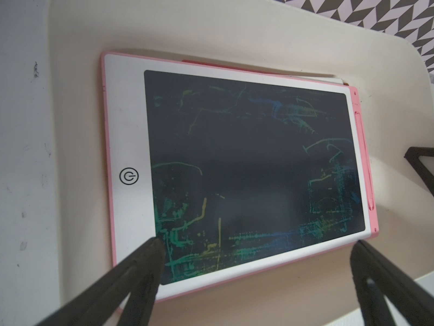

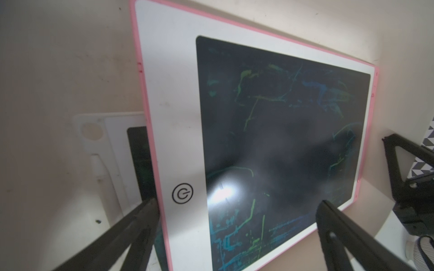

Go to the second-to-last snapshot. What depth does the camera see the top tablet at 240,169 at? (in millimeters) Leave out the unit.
187
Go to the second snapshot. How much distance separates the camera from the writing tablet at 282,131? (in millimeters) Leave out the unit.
131
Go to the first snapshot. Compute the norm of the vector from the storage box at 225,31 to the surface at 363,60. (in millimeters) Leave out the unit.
200
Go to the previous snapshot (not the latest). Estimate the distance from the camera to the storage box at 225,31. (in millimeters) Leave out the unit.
181
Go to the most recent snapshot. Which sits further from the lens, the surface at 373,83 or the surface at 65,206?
surface at 373,83
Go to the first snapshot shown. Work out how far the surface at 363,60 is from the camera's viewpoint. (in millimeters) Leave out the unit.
229
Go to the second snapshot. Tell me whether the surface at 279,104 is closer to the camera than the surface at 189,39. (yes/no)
No.
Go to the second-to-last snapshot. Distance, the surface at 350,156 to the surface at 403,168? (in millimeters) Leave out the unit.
77
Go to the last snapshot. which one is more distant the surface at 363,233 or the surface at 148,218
surface at 148,218
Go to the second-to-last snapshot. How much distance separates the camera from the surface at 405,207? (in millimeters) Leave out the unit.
220
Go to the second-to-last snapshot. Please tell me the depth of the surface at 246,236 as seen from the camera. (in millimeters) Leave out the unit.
183
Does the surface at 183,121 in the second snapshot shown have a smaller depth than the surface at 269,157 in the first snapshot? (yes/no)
Yes.
